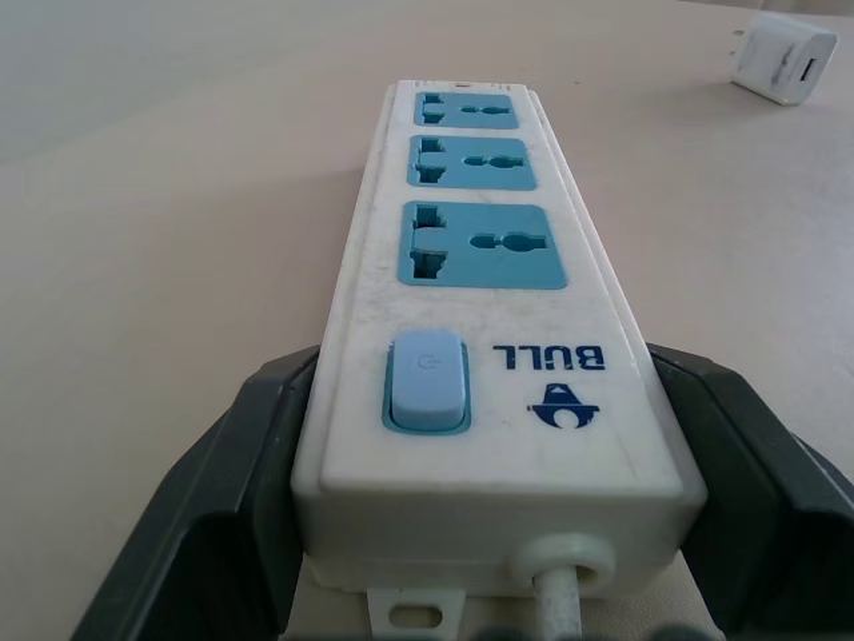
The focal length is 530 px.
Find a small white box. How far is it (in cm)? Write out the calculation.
Position in the image: (785, 62)
Edge pixels: (745, 39), (820, 74)
Size in pixels = sqrt((820 - 745)^2 + (74 - 39)^2) = 83 px
Physical size ≈ 4.3 cm
Depth = focal length * physical size / size in pixels = 530 * 4.3 / 83 = 27.5 cm
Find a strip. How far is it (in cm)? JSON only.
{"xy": [482, 255], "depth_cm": 10.5}
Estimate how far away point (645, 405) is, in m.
0.077
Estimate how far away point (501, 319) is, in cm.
9.0
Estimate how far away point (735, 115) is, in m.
0.269
